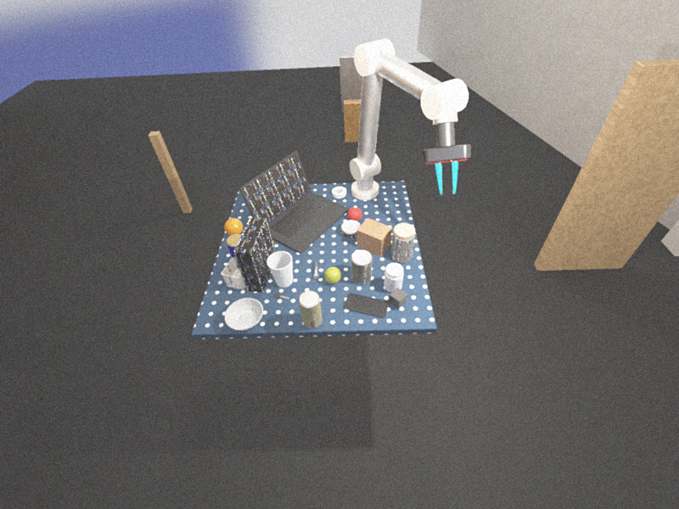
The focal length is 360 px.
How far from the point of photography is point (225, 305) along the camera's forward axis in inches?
50.48

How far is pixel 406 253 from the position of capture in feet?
4.405

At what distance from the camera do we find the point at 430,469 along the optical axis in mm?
1605

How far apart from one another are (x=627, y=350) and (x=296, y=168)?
1992mm

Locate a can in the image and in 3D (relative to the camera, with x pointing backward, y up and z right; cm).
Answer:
(350, 229), at (-148.1, 10.2, 4.3)

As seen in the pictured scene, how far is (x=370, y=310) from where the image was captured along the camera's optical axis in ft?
4.033

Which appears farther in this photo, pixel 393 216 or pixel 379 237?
pixel 393 216

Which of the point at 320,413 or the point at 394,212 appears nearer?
the point at 394,212

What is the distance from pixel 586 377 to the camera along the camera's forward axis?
186.1cm

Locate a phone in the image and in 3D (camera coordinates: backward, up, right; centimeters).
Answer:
[367,304], at (-124.7, -17.4, 9.5)

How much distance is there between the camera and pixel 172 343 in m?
2.116

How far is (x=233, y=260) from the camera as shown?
4.475 feet

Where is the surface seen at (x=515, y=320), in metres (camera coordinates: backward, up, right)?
(-2.119, -0.384, 1.028)

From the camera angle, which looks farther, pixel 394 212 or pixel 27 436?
pixel 27 436

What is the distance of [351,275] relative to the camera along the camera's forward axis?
132.4 cm

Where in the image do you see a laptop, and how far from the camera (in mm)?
(290,204), 1632 mm

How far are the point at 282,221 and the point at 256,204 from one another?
0.136 m

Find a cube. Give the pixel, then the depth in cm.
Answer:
(397, 298), 121.7 cm

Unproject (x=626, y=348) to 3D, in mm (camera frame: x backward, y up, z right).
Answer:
(-1965, -508, 1556)

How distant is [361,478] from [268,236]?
114.1 centimetres

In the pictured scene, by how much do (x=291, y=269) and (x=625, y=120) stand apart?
1638 mm
